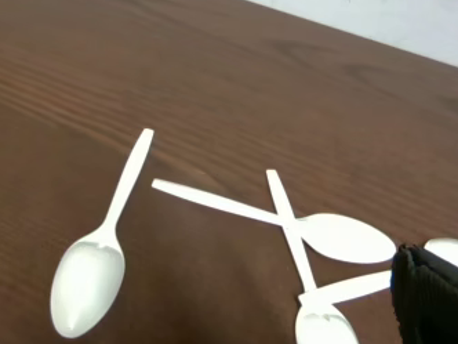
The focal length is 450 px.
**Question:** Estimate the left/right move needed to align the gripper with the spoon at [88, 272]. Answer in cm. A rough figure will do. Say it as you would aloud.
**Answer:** Five centimetres left.

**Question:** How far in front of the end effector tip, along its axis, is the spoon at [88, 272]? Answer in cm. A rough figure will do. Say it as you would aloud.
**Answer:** Twelve centimetres.

